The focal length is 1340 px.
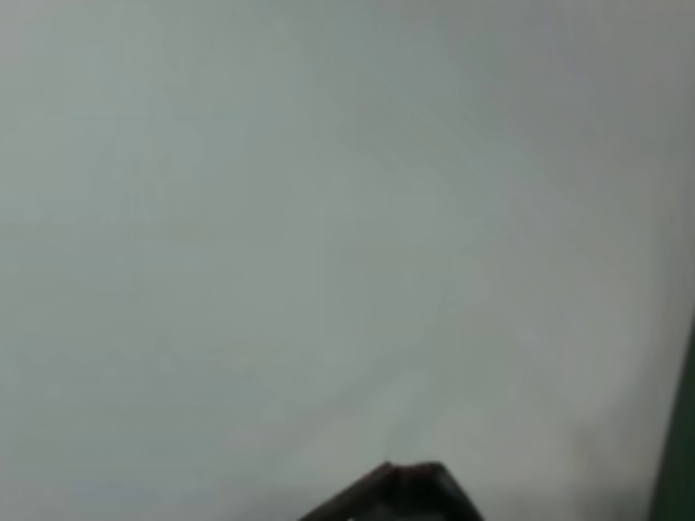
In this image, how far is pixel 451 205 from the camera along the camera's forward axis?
25.8 cm

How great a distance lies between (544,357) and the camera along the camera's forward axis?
0.860 feet

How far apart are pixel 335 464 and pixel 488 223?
0.182ft

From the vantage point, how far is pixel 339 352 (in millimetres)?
246

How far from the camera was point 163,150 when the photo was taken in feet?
0.78

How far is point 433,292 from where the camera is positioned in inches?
10.02

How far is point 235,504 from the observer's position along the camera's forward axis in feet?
0.77

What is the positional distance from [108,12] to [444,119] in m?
0.07

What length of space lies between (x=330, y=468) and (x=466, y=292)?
0.04m

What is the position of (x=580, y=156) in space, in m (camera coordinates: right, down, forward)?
(0.045, -0.020, 0.271)

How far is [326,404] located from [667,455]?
0.07 meters

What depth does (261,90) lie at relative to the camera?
247 millimetres

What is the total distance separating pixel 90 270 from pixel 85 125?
0.03m

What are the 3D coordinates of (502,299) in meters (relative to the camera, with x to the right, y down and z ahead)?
(0.029, 0.007, 0.260)

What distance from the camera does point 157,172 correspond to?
0.24m

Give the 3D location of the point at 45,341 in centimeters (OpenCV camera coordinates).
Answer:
(-5.1, 1.4, 22.6)

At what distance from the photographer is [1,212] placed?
226mm

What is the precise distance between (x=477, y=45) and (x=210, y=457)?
9.5 cm
